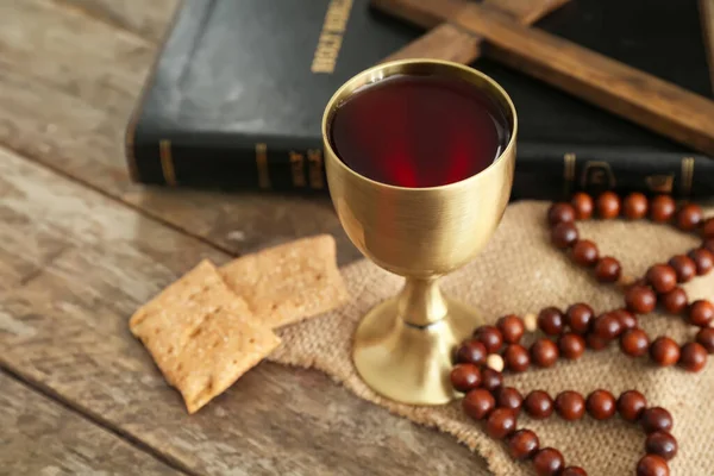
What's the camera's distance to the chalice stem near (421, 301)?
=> Approximately 23 inches.
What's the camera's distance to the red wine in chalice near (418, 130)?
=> Approximately 21 inches.
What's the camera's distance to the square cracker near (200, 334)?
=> Approximately 23 inches.
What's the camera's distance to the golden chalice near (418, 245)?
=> Approximately 20 inches.
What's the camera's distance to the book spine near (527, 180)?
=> Approximately 26 inches.
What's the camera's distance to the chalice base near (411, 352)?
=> Approximately 23 inches.
